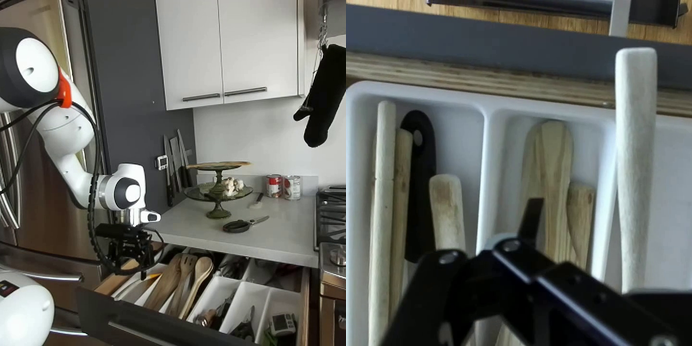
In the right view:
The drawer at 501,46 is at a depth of 17.9 centimetres.
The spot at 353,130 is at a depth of 26.0 centimetres.
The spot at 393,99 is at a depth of 26.4 centimetres.
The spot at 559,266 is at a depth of 9.7 centimetres.
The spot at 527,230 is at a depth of 12.9 centimetres.
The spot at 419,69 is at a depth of 20.6 centimetres.
